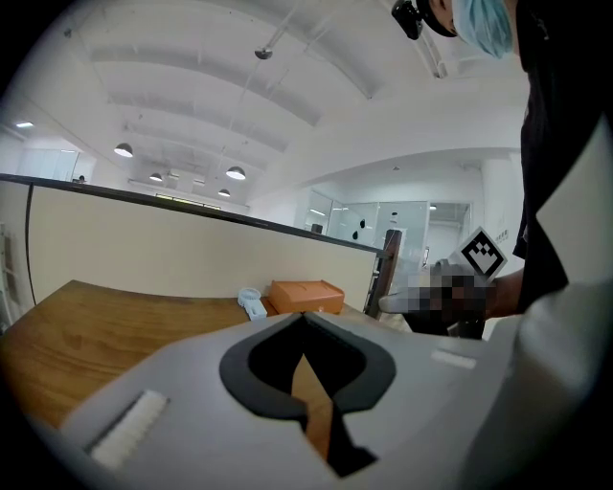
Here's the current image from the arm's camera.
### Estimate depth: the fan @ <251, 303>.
About 0.39 m.

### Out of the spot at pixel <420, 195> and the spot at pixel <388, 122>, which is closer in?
The spot at pixel <388, 122>.

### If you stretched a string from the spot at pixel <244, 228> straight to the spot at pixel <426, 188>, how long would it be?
About 3.73 m.

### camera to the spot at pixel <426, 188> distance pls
About 2.51 m.

